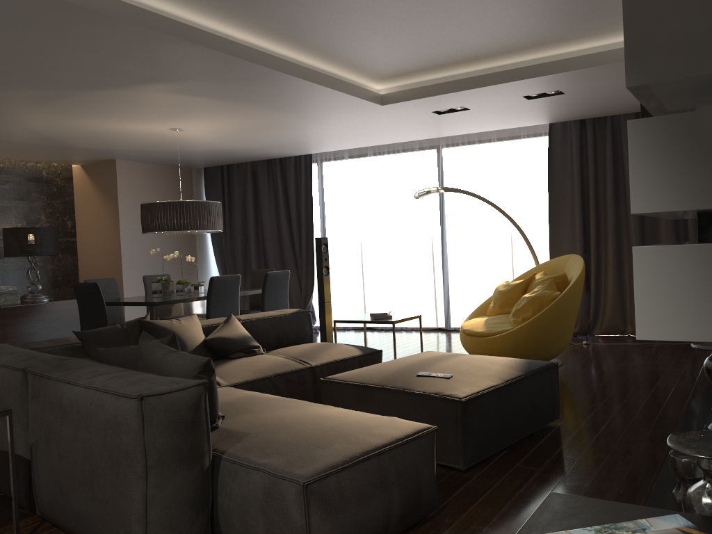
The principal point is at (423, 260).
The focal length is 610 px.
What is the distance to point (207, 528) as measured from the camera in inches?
88.9

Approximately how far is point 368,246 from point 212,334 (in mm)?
4620

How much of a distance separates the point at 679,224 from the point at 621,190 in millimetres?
735

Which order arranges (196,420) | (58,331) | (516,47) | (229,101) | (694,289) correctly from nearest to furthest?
(694,289)
(196,420)
(516,47)
(229,101)
(58,331)

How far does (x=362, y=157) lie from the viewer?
862 cm

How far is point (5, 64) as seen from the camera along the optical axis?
162 inches

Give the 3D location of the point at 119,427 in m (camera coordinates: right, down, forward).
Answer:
(-1.07, 0.59, 2.15)

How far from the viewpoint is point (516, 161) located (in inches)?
305

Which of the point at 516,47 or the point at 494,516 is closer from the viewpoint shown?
the point at 494,516

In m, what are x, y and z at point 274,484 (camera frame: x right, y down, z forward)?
(-0.51, 0.77, 2.11)

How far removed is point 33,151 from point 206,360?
6.37 meters

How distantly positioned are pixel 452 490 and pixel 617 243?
481cm

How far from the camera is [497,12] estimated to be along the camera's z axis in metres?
4.12

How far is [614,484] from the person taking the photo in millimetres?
2820

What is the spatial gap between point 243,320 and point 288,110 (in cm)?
223

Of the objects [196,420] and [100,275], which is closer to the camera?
[196,420]

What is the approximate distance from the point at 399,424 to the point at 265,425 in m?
0.56

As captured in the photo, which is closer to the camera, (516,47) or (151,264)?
(516,47)

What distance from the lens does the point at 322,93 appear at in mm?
5262

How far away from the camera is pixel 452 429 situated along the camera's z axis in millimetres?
3040

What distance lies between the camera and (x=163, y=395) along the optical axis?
7.03 feet

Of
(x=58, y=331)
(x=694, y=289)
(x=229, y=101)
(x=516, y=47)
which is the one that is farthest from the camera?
(x=58, y=331)

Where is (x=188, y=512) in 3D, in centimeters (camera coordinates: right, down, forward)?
(-84, 89, 218)
